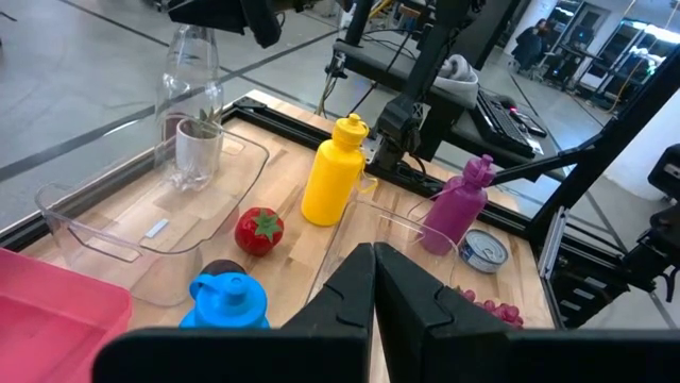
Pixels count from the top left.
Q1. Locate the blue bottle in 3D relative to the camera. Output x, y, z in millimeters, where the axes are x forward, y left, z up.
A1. (220, 74, -64)

